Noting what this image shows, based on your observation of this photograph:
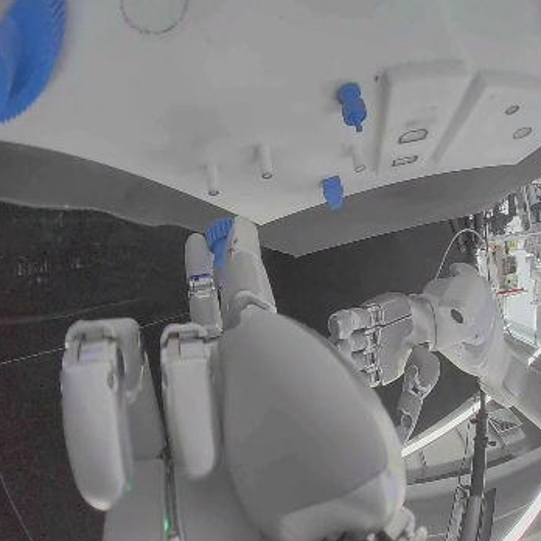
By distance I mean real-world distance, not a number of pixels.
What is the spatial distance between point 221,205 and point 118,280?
1.711 feet

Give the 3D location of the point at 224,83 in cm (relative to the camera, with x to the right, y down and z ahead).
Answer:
(-2.3, -7.5, 8.9)

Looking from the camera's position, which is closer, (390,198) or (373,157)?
(373,157)

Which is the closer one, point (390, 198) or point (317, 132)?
point (317, 132)

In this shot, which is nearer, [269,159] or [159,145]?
[159,145]

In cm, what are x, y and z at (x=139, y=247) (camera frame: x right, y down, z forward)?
(-43.1, -6.9, 61.7)

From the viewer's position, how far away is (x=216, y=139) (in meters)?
0.127

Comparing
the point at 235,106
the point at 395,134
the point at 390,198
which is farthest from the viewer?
the point at 390,198

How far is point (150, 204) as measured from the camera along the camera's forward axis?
0.589 ft

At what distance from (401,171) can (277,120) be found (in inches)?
5.72

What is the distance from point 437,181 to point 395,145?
0.558ft

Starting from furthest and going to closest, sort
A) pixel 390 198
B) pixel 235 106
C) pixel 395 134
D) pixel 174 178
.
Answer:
pixel 390 198 > pixel 174 178 > pixel 395 134 > pixel 235 106

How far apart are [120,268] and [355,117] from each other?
2.236 feet

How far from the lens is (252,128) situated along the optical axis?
12.5 centimetres

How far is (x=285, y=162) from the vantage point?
171 mm

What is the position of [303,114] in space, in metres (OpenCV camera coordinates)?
(0.020, -0.080, 0.120)

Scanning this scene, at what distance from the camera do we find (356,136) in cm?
14.5

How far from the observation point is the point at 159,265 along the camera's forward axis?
0.684 metres

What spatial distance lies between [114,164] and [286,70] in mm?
114

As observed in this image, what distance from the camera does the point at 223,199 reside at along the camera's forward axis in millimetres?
218

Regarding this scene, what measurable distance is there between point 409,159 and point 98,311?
716 mm

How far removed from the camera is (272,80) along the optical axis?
93mm

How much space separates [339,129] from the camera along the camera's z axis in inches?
5.42
